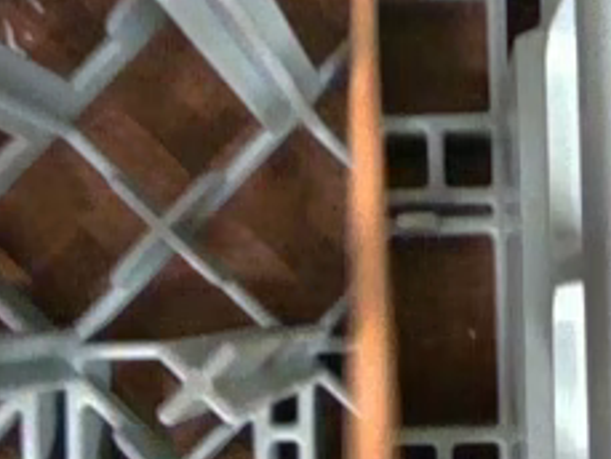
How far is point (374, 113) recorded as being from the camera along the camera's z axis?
0.178 meters

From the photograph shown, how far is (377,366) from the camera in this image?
17.2 cm

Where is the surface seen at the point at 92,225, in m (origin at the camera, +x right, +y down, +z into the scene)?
(-0.047, 0.000, 0.207)

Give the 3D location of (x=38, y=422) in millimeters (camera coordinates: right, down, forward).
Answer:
(-56, 42, 195)

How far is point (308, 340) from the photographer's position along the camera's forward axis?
178 millimetres

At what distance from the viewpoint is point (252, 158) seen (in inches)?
7.57

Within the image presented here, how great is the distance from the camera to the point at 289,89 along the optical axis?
162 millimetres

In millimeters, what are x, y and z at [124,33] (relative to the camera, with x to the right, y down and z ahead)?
(-37, -41, 199)

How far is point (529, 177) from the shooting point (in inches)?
5.53

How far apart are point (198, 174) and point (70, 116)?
2.9cm

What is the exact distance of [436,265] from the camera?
0.193m

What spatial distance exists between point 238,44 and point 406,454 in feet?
0.304

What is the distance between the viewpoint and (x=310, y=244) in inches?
7.75

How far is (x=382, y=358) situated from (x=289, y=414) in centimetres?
2.8

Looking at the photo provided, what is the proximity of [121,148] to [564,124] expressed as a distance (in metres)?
0.113

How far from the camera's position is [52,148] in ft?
0.687

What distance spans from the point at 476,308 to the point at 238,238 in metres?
0.055
